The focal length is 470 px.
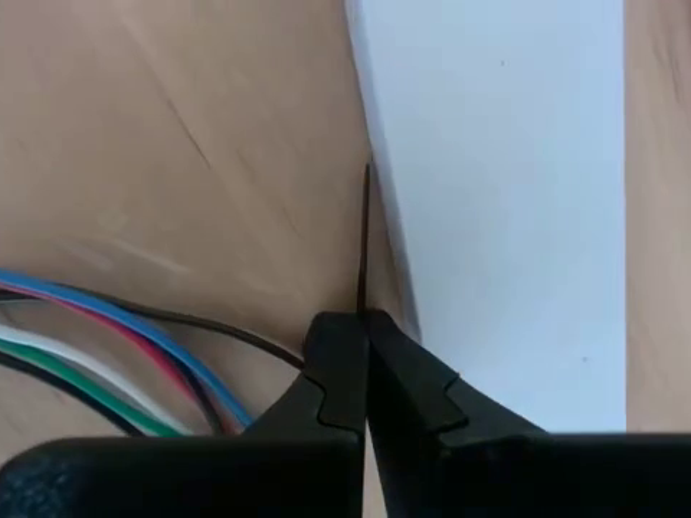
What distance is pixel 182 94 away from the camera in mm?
76

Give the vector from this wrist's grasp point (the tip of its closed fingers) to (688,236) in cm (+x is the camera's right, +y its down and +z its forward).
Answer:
(7.6, -2.4, 0.4)

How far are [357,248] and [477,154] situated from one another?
0.097 ft

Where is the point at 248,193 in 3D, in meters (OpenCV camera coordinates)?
(-0.018, -0.012, 0.084)

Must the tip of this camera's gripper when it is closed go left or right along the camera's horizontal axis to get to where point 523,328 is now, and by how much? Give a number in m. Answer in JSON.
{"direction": "right", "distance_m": 0.035}

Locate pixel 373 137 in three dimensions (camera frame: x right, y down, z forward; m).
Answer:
(0.005, -0.023, 0.087)

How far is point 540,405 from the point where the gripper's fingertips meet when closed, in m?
0.05

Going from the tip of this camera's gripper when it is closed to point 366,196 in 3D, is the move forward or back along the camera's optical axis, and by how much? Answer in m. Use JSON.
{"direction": "back", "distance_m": 0.019}

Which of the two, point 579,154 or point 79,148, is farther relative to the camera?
point 579,154

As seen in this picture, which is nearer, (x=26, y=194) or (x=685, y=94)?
(x=26, y=194)

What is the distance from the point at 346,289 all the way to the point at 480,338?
0.04 metres

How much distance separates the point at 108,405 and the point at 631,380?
12.8cm

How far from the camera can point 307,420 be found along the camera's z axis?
0.06 meters

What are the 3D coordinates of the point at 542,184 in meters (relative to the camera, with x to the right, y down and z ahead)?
(0.041, -0.015, 0.099)

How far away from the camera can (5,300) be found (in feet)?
0.26

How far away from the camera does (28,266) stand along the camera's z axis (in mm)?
79

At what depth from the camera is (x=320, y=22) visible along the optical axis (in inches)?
3.06

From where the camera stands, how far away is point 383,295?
3.88 inches

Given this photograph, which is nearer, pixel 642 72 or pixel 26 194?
pixel 26 194

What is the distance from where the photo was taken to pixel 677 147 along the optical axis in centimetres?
10.4

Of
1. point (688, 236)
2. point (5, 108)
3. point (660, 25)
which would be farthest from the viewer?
point (688, 236)

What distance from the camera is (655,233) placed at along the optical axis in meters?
0.11

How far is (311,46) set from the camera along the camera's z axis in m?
0.08

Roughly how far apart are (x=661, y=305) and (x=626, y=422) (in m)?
0.04

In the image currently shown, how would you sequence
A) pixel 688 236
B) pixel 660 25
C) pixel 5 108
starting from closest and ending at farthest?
1. pixel 5 108
2. pixel 660 25
3. pixel 688 236

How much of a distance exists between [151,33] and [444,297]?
74 millimetres

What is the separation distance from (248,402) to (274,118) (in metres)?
0.06
